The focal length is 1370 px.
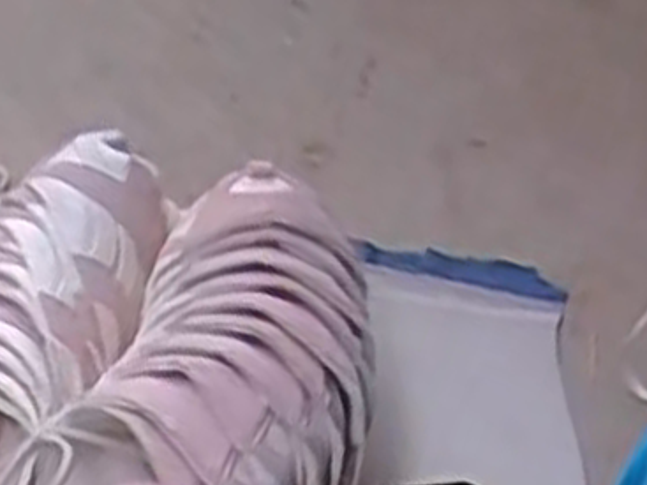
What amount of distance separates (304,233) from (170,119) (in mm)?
351

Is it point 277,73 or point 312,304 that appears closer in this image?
point 312,304

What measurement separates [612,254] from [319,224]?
31.9 centimetres

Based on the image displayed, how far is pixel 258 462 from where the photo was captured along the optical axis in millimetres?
761

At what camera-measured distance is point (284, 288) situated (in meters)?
0.875

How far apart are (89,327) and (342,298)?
0.166 metres

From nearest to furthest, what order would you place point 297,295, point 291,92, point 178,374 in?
point 178,374 → point 297,295 → point 291,92

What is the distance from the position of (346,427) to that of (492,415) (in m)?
0.258

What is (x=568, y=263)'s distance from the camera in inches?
45.15

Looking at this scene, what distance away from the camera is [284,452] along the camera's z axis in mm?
779

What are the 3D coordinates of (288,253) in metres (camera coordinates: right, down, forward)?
(-0.023, 0.007, 0.894)

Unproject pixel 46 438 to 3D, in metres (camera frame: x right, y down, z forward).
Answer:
(-0.161, 0.114, 0.789)

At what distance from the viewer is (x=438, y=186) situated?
125.2cm

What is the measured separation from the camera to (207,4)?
1292 millimetres

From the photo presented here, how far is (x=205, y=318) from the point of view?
33.27 inches

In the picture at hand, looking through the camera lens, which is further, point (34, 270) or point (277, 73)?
point (277, 73)

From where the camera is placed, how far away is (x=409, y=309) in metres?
1.108

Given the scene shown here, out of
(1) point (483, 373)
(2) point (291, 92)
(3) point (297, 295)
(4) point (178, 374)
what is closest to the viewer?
(4) point (178, 374)

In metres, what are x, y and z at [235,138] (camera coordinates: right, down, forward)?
(-0.078, -0.092, 1.226)

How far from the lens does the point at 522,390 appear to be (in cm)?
108.7

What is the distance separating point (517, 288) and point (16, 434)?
46.7 cm

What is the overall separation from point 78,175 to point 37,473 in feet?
0.771
